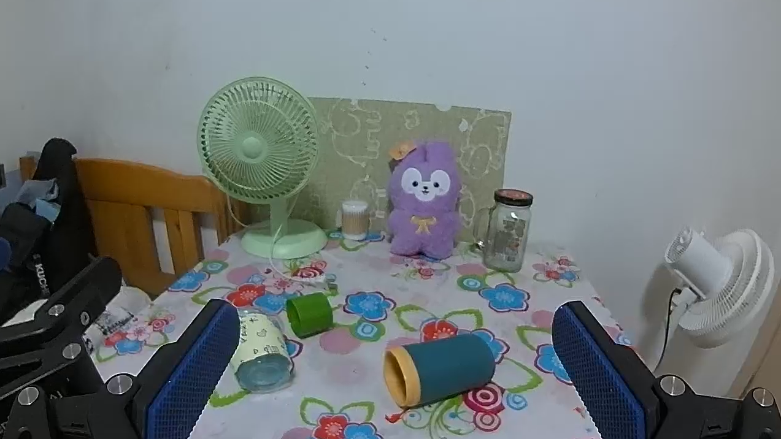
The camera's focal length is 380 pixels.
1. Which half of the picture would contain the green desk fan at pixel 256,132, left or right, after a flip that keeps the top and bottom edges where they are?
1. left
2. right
2.
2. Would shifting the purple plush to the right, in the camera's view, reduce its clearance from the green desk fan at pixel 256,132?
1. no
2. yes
1.
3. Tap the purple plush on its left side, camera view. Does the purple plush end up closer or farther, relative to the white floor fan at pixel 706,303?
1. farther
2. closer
2.
